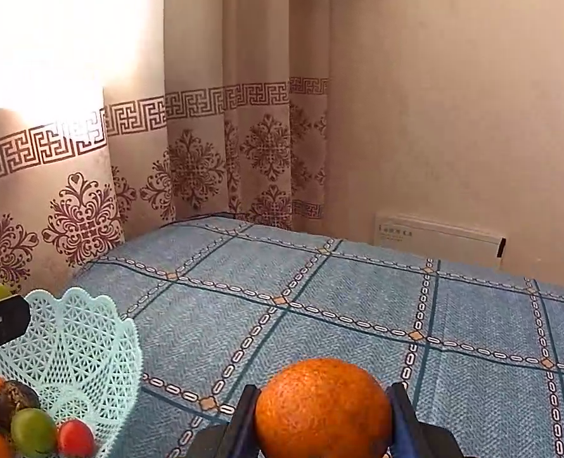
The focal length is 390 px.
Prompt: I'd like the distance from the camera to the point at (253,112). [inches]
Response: 31.7 inches

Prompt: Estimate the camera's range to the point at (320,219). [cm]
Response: 124.7 centimeters

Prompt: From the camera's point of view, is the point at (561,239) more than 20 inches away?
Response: Yes

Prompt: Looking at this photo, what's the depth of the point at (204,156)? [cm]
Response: 67.7 centimeters

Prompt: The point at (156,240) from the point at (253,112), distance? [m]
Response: 0.425 meters

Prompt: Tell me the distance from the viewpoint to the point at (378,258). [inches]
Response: 17.7 inches

